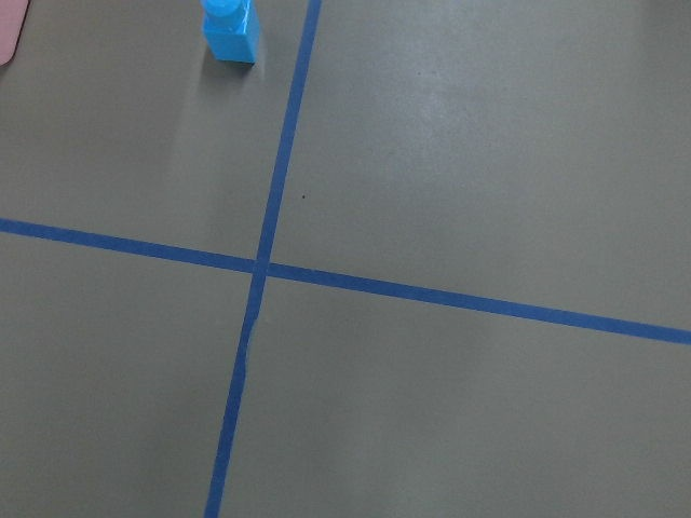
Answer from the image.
The spot at (533, 466) is at a depth of 342 millimetres.
The spot at (45, 51) lies at roughly 383 millimetres from the camera.
The image puts the spot at (406, 300) at a depth of 357 millimetres.
